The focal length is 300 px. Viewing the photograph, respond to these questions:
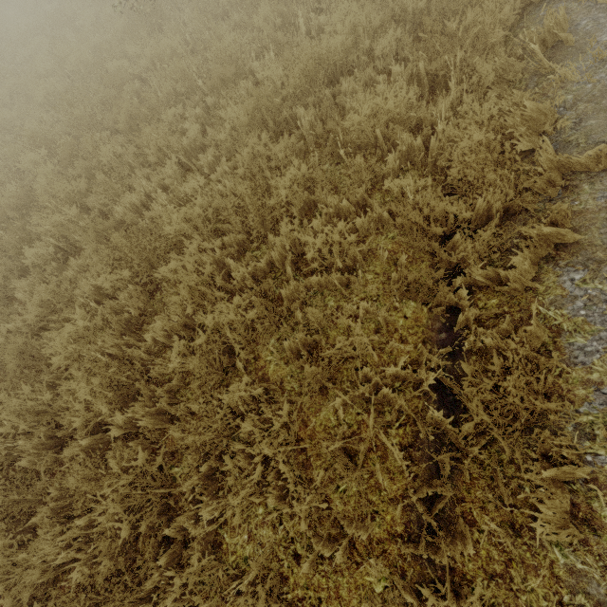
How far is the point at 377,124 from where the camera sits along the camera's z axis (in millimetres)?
3557

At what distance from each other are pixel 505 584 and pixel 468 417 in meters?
1.02

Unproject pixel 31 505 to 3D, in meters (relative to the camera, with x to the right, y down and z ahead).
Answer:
(-2.86, 2.12, 3.19)

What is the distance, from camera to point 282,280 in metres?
3.53

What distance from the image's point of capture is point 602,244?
7.62 feet

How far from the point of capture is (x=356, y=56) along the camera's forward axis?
4.60 metres

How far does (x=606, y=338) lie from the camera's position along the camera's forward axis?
2.09 metres

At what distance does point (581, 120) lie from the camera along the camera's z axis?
281 cm

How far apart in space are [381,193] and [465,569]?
351 centimetres

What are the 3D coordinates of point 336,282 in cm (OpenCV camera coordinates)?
(32, -21, 296)

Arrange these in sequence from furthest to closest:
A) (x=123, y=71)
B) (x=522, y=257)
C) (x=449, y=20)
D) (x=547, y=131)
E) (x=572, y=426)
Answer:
(x=123, y=71)
(x=449, y=20)
(x=547, y=131)
(x=522, y=257)
(x=572, y=426)

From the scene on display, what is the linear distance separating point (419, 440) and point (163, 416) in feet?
8.19

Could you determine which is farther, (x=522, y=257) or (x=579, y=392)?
(x=522, y=257)

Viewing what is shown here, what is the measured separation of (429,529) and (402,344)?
1.38 metres

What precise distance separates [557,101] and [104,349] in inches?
205

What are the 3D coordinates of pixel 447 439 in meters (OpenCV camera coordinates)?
(1.04, 0.99, 2.20)

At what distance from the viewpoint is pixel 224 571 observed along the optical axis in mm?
2480

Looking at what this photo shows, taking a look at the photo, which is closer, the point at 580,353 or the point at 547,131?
the point at 580,353

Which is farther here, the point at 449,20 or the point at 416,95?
the point at 449,20

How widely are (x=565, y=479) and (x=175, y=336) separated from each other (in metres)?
3.39

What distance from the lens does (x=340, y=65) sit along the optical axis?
454 centimetres

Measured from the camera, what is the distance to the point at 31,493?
3223mm

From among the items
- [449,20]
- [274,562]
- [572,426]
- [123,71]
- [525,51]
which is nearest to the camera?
[572,426]
